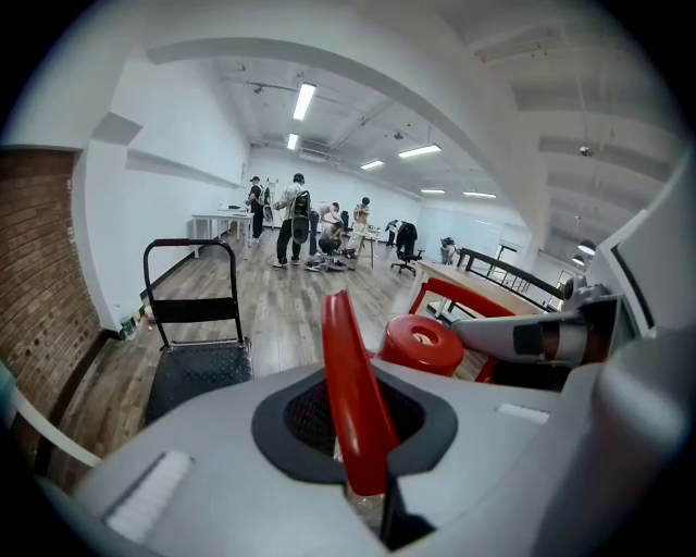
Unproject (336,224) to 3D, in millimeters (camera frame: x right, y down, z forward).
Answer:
(-213, -1170, 3429)

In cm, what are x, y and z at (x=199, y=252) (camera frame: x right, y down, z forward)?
(-263.0, -46.4, 233.8)

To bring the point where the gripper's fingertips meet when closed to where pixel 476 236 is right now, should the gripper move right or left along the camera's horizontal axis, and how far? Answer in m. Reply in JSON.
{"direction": "right", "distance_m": 4.676}

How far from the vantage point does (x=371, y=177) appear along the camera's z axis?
5.655 m

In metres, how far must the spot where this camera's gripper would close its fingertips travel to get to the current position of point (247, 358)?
1.002

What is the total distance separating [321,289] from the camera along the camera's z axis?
2134 mm

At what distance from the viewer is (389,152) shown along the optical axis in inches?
176.89

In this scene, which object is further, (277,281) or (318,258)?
(318,258)

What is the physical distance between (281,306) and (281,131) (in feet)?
16.783

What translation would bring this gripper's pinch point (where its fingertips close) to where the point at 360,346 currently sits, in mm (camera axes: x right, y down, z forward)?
(-1, -19, -31)

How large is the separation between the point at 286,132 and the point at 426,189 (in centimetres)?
562.9

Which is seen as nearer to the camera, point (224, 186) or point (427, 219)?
point (224, 186)

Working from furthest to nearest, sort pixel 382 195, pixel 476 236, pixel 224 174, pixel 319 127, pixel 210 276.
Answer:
pixel 382 195, pixel 476 236, pixel 319 127, pixel 224 174, pixel 210 276

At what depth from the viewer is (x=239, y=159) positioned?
3527mm

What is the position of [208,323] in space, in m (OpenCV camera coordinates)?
(-1.178, 0.384, 1.128)

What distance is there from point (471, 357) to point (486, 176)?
5836 millimetres

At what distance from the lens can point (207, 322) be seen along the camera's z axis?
1.131 m

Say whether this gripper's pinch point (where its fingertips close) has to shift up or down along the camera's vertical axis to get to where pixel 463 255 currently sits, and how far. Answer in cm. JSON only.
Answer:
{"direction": "up", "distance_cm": 36.5}

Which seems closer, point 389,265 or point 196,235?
point 196,235

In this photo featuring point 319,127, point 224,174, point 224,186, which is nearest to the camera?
point 224,174

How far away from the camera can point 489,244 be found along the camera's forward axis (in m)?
4.511

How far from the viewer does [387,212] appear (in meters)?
6.250

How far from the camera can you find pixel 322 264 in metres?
2.726

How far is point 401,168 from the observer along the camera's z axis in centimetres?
537.2

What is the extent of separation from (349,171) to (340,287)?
5.146 m

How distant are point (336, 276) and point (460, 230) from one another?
5571mm

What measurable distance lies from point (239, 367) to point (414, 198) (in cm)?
769.1
